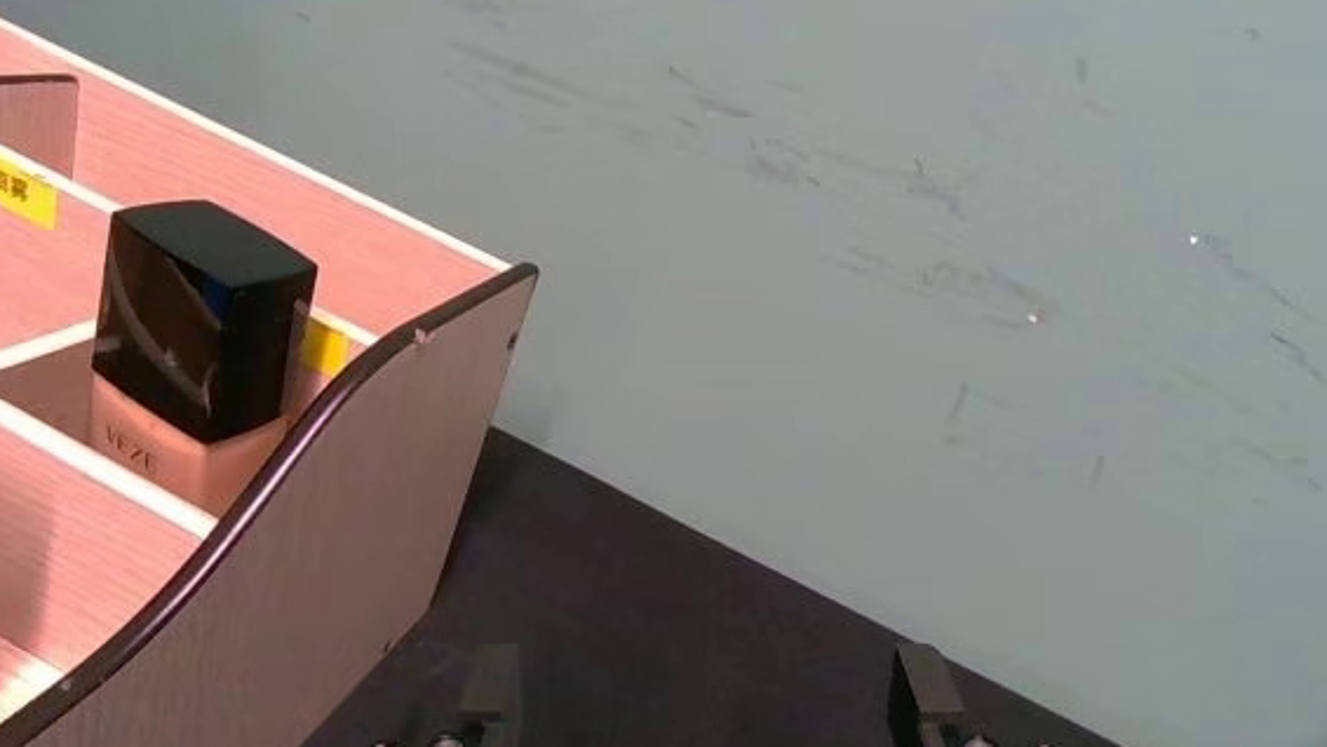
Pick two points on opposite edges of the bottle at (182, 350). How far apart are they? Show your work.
Physical span: about 4.1 cm
Opposite edges: (97, 333), (290, 373)
Span in the image = sqrt((290 - 97)^2 + (373 - 333)^2) = 197 px
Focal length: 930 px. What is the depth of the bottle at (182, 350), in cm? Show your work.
Depth = focal length * physical span / span in the image = 930 * 4.1 / 197 = 19.4 cm
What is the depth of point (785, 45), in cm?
35.9
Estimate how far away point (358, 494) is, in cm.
22.0
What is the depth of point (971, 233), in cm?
36.1
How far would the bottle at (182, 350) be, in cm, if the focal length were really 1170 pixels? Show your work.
Depth = focal length * physical span / span in the image = 1170 * 4.1 / 197 = 24.4 cm
